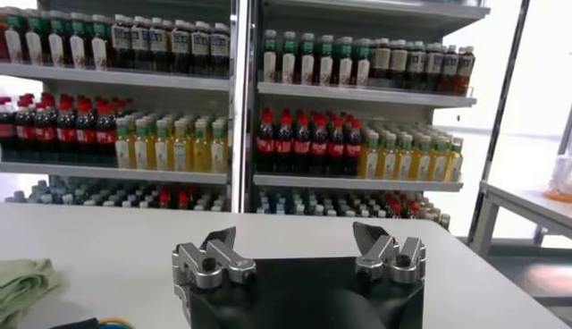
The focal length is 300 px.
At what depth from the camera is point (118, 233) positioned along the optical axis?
0.537 m

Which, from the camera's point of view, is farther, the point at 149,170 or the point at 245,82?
the point at 149,170

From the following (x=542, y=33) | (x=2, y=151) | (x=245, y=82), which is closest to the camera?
(x=245, y=82)

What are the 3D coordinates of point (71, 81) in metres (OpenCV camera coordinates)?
(-1.034, -0.408, 1.391)

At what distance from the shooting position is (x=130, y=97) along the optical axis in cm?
141.4

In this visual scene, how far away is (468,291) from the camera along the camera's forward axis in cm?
44.9

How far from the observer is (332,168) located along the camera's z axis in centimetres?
123.6

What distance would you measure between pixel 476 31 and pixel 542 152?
3.288 ft

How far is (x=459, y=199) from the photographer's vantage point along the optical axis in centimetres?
191.0

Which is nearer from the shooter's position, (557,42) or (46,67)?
(46,67)

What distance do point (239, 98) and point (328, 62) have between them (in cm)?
38.8

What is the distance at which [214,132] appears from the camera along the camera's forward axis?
117.1 cm

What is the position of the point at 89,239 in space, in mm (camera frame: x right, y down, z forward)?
(-347, 123, 511)

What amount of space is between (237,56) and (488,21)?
59.26 inches

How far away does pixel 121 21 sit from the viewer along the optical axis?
42.83 inches

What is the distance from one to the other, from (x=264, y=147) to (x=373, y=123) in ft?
1.983

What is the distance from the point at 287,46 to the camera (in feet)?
3.781
